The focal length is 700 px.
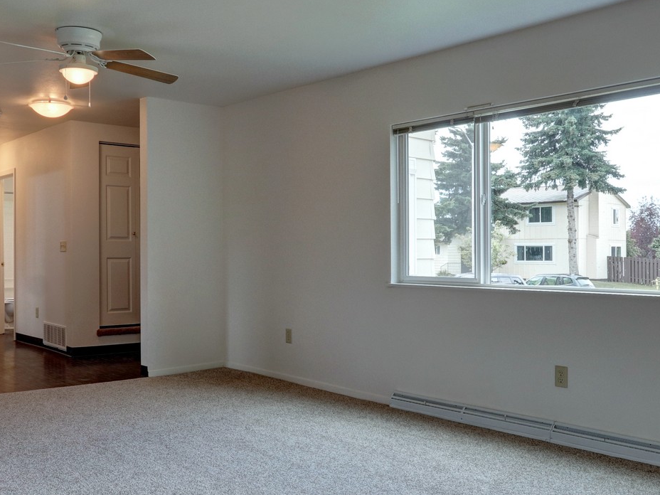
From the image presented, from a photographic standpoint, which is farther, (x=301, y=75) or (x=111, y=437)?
(x=301, y=75)

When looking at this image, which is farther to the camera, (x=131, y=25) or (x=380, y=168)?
(x=380, y=168)

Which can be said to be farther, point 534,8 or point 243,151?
point 243,151

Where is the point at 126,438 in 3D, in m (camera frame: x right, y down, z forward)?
(-1.20, 1.12, 4.00)

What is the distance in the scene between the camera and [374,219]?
17.2 ft

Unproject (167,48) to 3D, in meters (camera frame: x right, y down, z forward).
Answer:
(-1.09, -1.32, 4.61)

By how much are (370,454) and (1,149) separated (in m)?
6.85

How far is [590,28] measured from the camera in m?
4.09

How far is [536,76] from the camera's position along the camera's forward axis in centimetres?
434

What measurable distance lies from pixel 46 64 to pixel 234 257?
2.34 m

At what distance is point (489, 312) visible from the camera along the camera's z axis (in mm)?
4538

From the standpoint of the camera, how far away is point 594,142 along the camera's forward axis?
13.7ft

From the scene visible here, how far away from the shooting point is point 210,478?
333cm

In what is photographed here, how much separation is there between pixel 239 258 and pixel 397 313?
1864 mm

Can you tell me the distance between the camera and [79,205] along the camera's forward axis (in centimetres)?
711

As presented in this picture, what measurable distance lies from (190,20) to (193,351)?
126 inches

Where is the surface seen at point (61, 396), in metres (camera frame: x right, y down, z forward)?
(-2.03, 1.12, 5.11)

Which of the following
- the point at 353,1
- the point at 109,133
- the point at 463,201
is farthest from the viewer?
the point at 109,133

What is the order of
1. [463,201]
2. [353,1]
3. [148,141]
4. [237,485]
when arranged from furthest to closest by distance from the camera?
1. [148,141]
2. [463,201]
3. [353,1]
4. [237,485]

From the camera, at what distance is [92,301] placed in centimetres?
721

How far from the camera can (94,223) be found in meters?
7.21

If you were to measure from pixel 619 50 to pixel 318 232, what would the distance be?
8.37 ft

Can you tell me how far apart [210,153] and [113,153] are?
5.35 feet
